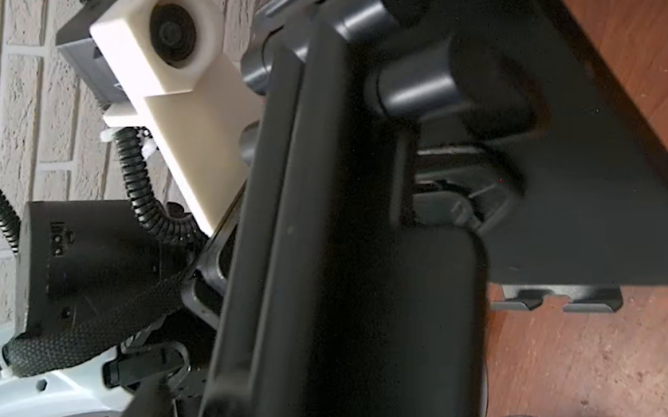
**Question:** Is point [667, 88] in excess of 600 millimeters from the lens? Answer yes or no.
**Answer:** no

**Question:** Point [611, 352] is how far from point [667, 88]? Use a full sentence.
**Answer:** The vector from point [667, 88] to point [611, 352] has a length of 137 millimeters.

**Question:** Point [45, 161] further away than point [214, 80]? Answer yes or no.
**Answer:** yes

